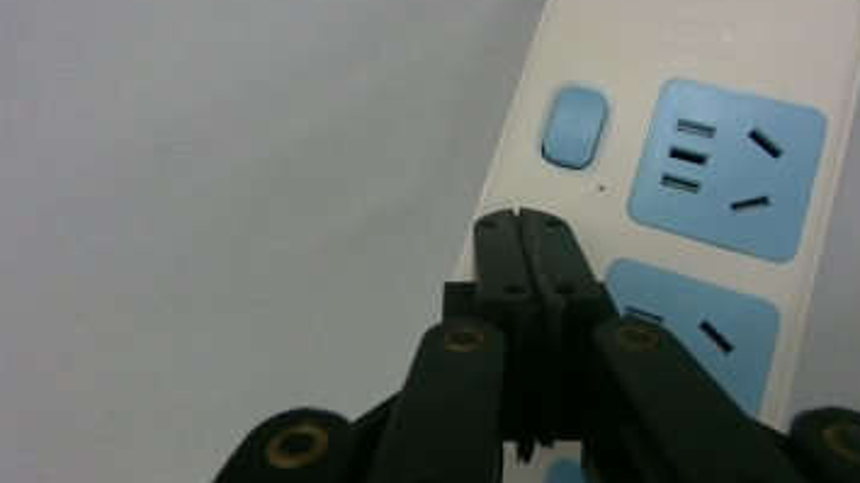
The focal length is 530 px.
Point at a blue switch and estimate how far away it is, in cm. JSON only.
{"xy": [579, 110], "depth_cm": 11.7}
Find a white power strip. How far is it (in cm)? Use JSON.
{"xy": [676, 134], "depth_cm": 11.3}
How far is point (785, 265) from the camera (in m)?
0.104
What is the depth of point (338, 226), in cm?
15.4
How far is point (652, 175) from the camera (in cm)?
11.2
